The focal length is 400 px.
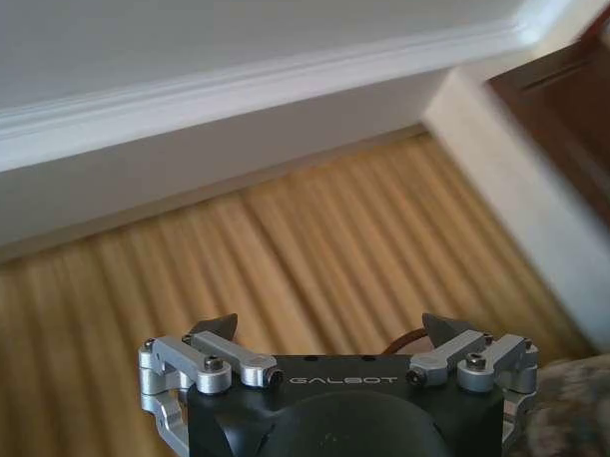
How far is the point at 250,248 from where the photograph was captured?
1.679m

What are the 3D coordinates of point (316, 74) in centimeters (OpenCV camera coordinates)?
(4.2, -53.6, 136.4)

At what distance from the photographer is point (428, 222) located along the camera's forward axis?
75.78 inches

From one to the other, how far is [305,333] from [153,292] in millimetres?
613

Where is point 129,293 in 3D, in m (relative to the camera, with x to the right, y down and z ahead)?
(-0.669, 0.249, 1.501)

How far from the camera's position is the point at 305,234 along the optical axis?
176.3 centimetres

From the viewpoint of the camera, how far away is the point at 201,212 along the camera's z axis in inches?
68.28

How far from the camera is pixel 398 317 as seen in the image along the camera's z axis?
166.3 cm

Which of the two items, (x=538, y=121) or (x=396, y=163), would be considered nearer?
(x=538, y=121)

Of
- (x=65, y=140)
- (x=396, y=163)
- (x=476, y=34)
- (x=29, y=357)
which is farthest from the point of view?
(x=396, y=163)

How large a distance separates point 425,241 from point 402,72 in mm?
792

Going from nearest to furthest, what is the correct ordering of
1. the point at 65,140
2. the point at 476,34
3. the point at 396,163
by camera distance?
the point at 65,140
the point at 476,34
the point at 396,163

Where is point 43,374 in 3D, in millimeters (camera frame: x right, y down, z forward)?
(-875, 490, 1315)

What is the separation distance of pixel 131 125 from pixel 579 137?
156.3 cm

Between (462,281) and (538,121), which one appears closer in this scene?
(538,121)

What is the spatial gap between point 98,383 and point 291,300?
732mm

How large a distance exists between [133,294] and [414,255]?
1.214 metres

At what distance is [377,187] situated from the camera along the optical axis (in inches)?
77.49

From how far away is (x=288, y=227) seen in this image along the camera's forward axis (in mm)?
1767

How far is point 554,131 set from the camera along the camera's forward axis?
145.5cm

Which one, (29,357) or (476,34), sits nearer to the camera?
(29,357)

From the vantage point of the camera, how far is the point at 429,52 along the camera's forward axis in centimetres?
152.7

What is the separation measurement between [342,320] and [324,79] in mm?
936
